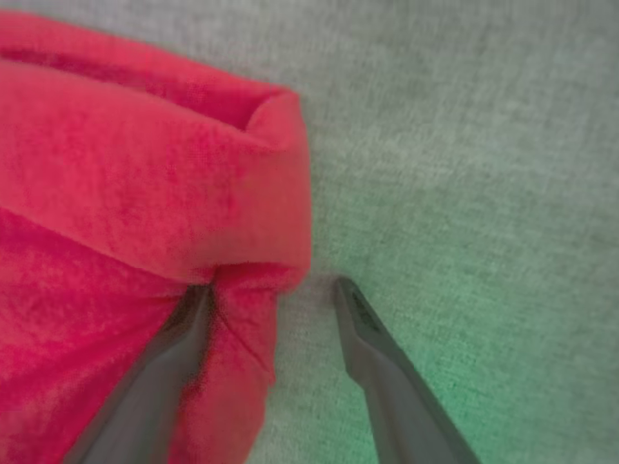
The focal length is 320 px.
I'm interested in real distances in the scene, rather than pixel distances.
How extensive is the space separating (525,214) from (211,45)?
92mm

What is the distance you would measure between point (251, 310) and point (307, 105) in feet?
0.189

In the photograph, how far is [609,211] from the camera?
0.281ft

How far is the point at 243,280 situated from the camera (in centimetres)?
8.8

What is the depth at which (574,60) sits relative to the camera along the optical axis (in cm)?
8.3

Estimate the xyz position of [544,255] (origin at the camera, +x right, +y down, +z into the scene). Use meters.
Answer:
(0.060, 0.006, 0.087)

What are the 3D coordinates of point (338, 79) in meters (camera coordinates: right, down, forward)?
(0.007, -0.039, 0.082)

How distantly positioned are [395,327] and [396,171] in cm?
4.3

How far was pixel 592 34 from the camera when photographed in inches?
3.24

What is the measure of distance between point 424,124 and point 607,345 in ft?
0.247

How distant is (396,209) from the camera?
86mm

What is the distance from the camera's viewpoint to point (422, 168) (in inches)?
3.35

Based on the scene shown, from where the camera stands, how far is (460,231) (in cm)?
8.7

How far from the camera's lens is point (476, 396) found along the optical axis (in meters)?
0.092

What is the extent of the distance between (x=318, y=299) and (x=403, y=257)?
0.086 ft

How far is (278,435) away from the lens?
0.100 m

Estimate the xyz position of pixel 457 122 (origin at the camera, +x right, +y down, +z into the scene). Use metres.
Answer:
(0.037, -0.028, 0.084)

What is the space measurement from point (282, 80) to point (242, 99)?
0.012 m
